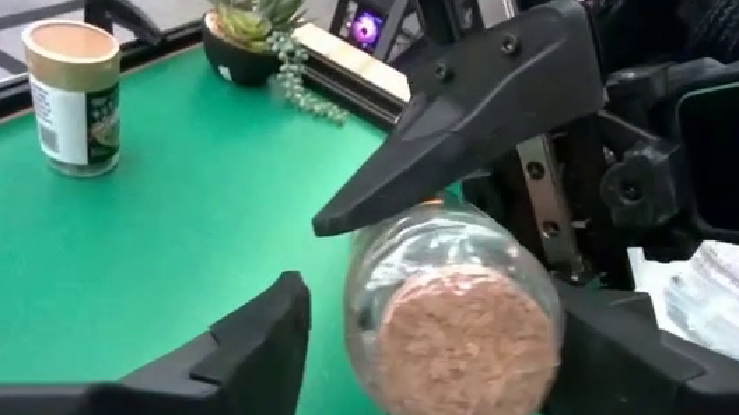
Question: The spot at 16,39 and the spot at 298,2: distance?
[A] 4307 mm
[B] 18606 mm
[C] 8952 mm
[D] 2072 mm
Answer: D

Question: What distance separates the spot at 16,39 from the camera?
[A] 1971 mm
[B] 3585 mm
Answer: A

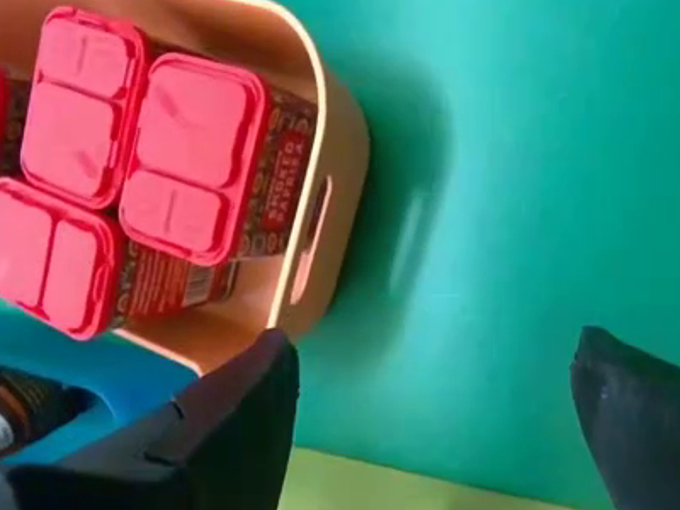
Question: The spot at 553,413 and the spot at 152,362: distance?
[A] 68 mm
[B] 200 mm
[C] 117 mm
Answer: B

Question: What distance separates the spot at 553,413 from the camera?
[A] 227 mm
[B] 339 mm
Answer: A

